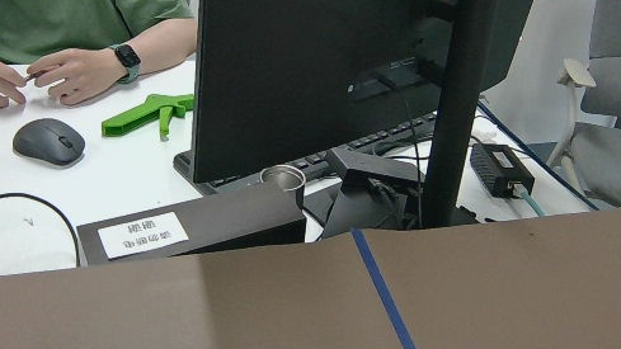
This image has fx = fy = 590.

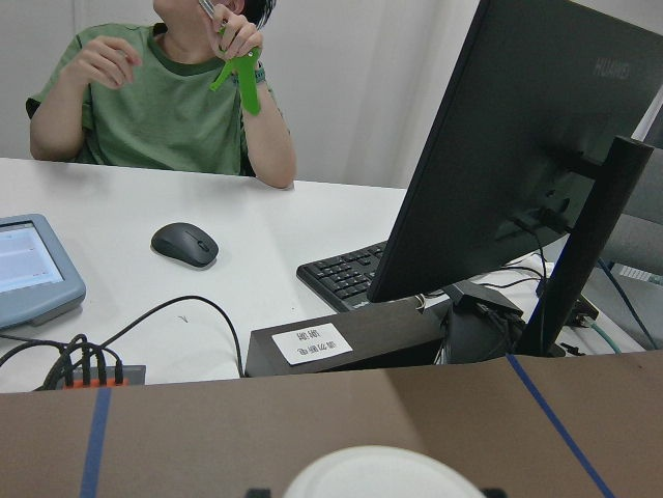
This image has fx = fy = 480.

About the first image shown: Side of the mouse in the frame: left.
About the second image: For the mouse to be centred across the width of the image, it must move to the right.
